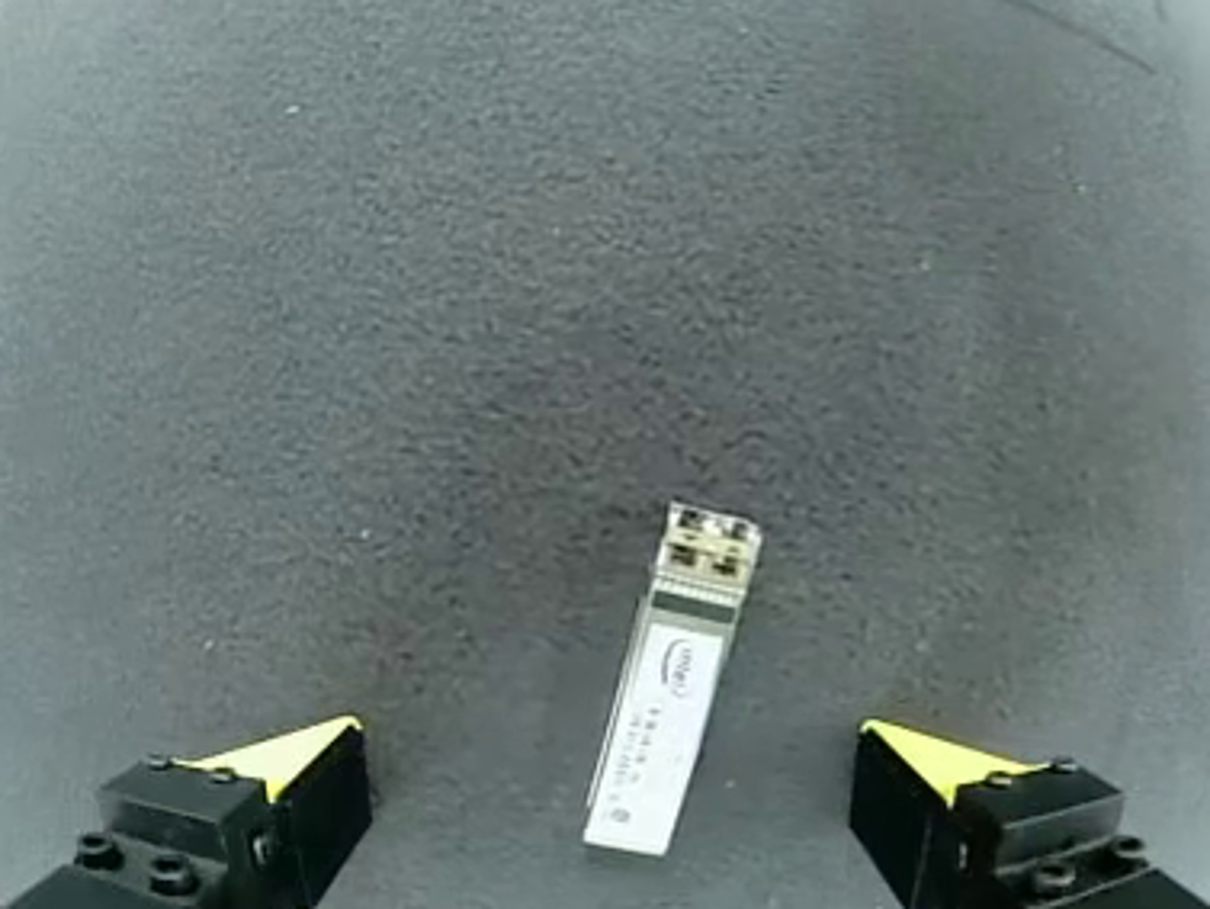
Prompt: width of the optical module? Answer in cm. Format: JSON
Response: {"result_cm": 1.4}

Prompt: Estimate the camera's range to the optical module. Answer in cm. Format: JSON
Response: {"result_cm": 9.7}

